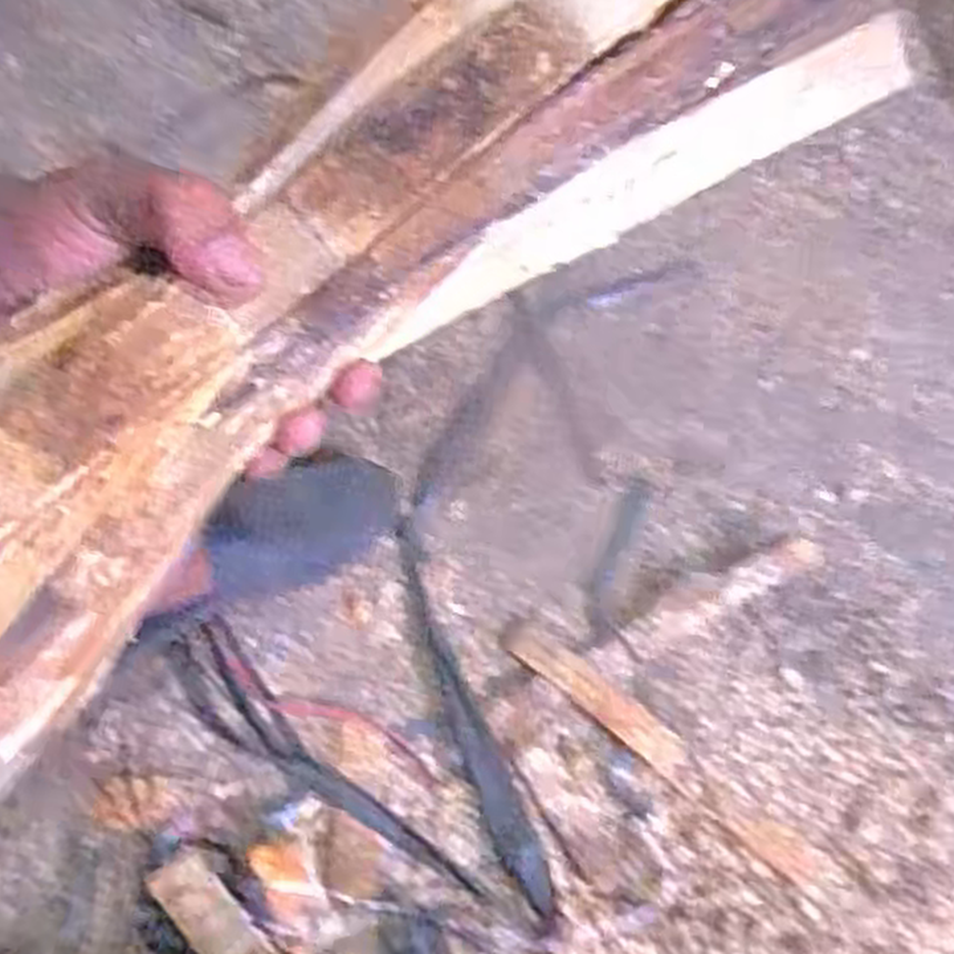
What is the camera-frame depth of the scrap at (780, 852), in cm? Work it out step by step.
Edge pixels: (731, 820), (817, 882)
True span across the line of sight: about 7.8 cm
Span in pixels = sqrt((817 - 731)^2 + (882 - 820)^2) = 106 px
Focal length: about 990 px
Distance = focal length * true span / span in pixels = 990 * 7.8 / 106 = 72.8 cm
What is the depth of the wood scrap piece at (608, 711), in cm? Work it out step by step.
Edge pixels: (512, 626), (688, 767)
True span across the line of sight: about 17.6 cm
Span in pixels = sqrt((688 - 512)^2 + (767 - 626)^2) = 226 px
Distance = focal length * true span / span in pixels = 990 * 17.6 / 226 = 77.1 cm
